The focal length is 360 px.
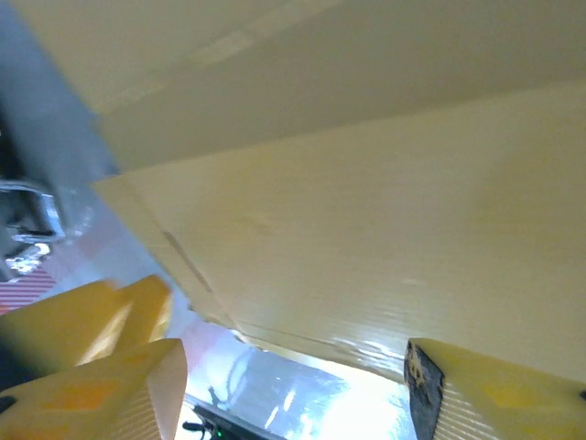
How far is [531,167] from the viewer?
0.291 feet

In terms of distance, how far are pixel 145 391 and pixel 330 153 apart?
0.285 feet

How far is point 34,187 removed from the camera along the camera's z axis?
0.301 metres

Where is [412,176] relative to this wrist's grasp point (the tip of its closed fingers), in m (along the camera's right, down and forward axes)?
(0.036, -0.049, 0.016)

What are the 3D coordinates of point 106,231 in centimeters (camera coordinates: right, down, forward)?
(-15.4, 0.9, 30.2)

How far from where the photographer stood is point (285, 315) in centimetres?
21.3

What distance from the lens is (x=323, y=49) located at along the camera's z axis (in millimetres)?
100

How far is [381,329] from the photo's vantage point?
0.167 m

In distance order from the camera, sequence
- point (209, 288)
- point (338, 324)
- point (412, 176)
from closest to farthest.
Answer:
point (412, 176), point (338, 324), point (209, 288)

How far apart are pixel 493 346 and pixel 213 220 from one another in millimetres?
138

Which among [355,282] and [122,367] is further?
[355,282]

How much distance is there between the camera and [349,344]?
0.627 feet

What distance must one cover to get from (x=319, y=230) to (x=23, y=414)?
0.359ft

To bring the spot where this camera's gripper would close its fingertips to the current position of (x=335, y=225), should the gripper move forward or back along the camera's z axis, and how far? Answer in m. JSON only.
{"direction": "forward", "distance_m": 0.048}

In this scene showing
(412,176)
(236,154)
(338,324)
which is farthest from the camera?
(338,324)

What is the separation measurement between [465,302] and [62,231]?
387 millimetres

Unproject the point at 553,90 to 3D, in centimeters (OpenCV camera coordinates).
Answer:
(5.7, -2.8, 7.7)

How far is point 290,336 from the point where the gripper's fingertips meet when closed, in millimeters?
139

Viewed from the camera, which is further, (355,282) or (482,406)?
(355,282)

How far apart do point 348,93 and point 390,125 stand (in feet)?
0.050

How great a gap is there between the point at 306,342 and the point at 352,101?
15.8cm

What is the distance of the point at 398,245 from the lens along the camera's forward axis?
0.424ft

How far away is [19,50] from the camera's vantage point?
197mm

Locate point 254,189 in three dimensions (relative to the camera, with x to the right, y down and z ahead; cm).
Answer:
(-1.5, -1.4, 15.6)

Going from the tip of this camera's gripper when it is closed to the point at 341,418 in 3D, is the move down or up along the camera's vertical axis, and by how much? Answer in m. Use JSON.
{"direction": "down", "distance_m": 0.110}

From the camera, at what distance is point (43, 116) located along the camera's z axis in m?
0.233

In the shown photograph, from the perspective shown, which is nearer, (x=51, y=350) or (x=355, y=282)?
(x=51, y=350)
